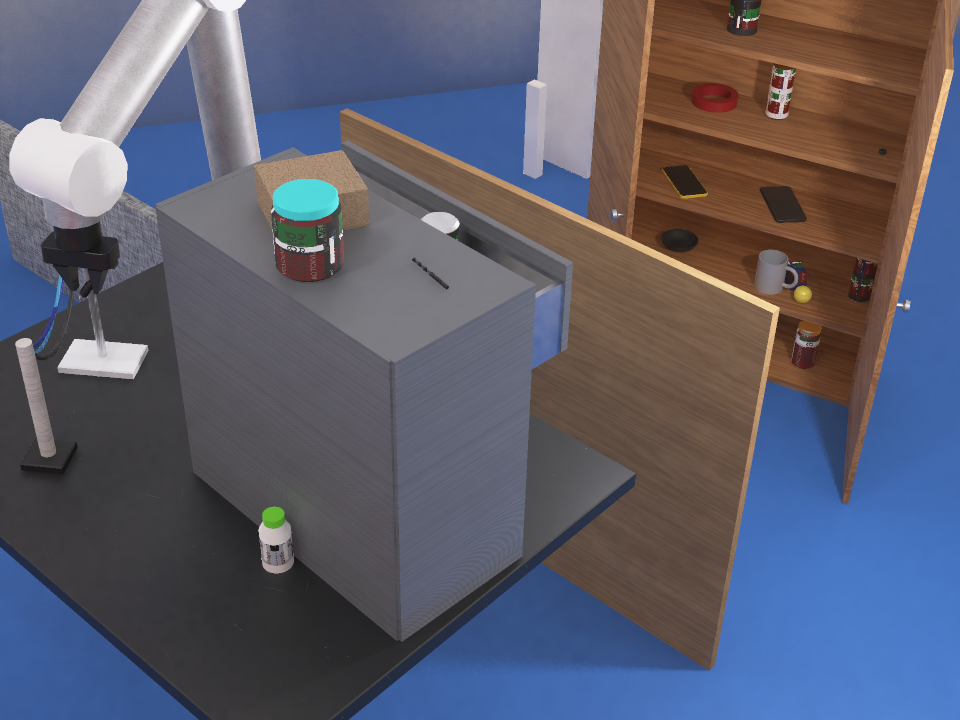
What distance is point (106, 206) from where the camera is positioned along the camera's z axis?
1.806 meters

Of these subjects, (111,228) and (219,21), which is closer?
(219,21)

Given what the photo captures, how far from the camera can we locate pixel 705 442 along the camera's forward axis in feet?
8.061

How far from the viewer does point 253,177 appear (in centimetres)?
187.1

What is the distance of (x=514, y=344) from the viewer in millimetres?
1700

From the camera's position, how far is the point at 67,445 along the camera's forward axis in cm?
210.6

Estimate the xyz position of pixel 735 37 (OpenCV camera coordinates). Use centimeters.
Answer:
(57.4, -72.4, 309.6)

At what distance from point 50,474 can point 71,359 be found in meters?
0.269

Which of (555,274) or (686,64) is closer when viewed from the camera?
(555,274)

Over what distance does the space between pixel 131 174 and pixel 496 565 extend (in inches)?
108.07

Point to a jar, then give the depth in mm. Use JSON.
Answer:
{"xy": [307, 230], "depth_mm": 1620}

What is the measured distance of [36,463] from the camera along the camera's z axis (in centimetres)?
207.2

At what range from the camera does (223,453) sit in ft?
6.484

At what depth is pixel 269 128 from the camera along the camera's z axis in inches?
178.44

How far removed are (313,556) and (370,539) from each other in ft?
0.575

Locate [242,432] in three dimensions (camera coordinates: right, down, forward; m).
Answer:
(-0.327, 0.100, 1.901)

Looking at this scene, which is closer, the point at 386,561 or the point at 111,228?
the point at 386,561

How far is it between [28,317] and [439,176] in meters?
1.542
